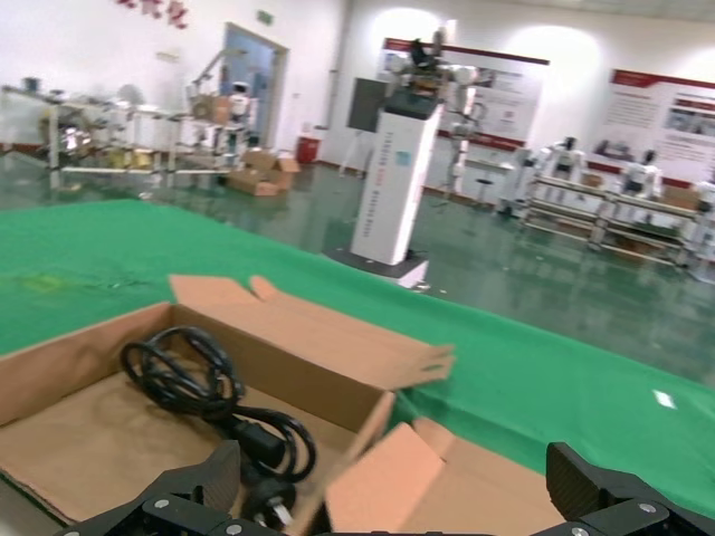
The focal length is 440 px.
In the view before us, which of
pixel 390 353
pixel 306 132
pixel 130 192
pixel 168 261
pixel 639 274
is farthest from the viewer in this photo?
pixel 306 132

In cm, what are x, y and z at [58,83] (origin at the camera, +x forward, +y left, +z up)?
(405.2, 282.2, 175.8)

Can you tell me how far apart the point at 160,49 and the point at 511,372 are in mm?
5464

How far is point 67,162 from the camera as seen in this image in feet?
13.474

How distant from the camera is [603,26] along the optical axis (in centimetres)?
570.0

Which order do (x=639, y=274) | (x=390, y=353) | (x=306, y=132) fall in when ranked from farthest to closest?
1. (x=306, y=132)
2. (x=639, y=274)
3. (x=390, y=353)

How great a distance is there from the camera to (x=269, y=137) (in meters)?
6.514

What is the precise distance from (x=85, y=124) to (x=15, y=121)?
0.583 metres

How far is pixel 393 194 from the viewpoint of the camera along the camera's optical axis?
245.7cm

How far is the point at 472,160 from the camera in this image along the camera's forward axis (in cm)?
637.3

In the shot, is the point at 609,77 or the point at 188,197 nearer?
the point at 188,197

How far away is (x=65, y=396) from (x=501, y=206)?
21.539 feet

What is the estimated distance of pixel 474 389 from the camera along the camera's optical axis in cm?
50.0

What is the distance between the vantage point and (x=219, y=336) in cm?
42.6

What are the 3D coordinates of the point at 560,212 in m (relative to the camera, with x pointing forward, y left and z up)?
(5.982, -2.749, 0.796)

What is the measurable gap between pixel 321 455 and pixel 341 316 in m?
0.271

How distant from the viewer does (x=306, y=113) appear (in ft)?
22.442

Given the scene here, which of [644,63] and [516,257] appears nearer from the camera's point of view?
[516,257]

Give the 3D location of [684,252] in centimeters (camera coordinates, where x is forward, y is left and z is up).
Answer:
(554.6, -415.6, 22.8)

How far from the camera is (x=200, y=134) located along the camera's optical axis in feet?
16.930

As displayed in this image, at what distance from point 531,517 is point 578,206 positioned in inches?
253.74

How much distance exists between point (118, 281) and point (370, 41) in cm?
706.7
